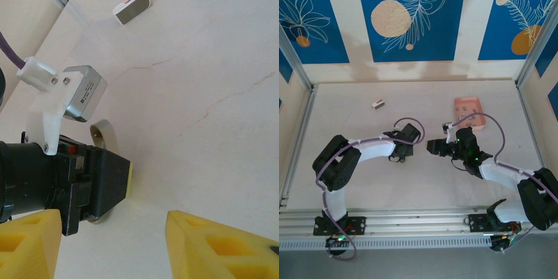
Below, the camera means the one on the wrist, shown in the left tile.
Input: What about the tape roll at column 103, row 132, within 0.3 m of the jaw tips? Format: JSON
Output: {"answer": true}
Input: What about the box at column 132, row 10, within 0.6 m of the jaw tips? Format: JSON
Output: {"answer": true}
